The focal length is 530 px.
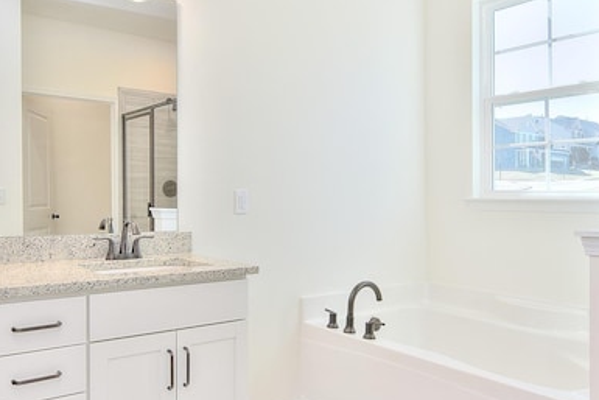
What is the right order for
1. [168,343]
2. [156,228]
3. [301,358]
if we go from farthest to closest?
[301,358]
[156,228]
[168,343]

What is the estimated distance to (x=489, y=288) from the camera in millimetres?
3094

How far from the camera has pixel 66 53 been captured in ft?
6.92

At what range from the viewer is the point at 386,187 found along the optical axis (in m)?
3.19

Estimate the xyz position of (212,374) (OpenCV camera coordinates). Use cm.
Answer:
(-32, 63, 188)

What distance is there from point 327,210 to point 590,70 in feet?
4.80

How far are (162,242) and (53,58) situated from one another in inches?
34.8

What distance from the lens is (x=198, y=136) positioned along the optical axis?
8.00ft

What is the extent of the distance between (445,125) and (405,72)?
41 centimetres

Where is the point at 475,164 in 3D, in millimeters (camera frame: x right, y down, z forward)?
(1011, -207, 3171)

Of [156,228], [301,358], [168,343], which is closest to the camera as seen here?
[168,343]

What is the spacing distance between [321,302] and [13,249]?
5.06ft

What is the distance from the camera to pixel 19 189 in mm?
1967

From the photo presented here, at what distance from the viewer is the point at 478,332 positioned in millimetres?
3005

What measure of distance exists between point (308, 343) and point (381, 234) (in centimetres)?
80

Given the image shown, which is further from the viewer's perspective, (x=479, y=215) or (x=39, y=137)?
(x=479, y=215)

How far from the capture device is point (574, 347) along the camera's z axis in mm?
2607

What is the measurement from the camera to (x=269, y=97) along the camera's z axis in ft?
8.79

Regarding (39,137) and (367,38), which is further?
(367,38)

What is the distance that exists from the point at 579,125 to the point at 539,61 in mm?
426

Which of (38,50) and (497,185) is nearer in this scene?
(38,50)

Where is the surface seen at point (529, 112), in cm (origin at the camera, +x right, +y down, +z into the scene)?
(124, -47, 299)

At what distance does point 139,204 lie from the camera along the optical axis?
2.28m
